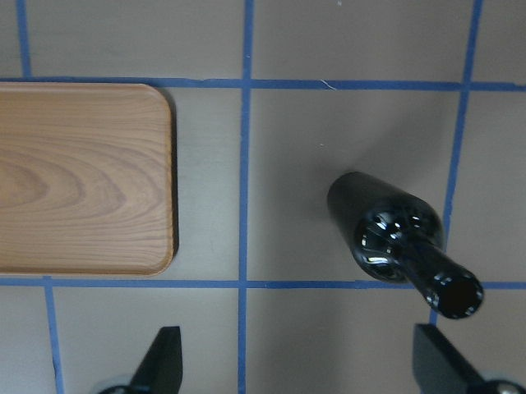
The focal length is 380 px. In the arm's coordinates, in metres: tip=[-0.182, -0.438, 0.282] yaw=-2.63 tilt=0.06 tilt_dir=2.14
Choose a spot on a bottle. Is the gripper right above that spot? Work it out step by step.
Bottle: at (391, 230)
Spot straight below the gripper: (276, 203)
Offset right in the picture ~ 0.082 m
Offset up in the picture ~ 0.010 m, ignoring height (the point only appears below the landing spot because of the viewpoint)
Picture right, in the arm's axes = (cos(yaw), sin(yaw)) = (cos(-2.63), sin(-2.63)) = (-0.872, -0.490)
Picture up, in the arm's axes = (-sin(yaw), cos(yaw)) = (0.490, -0.872)
Move = offset right * picture right + offset up * picture up = 0.082 * (-0.872, -0.490) + 0.010 * (0.490, -0.872) = (-0.067, -0.049) m
Target = tip + move = (-0.182, -0.438) + (-0.067, -0.049) = (-0.249, -0.487) m
Length of the move = sqrt((-0.067)**2 + (-0.049)**2) = 0.083 m
Lined up (within 0.02 m)? 0.083 >= 0.02, so no
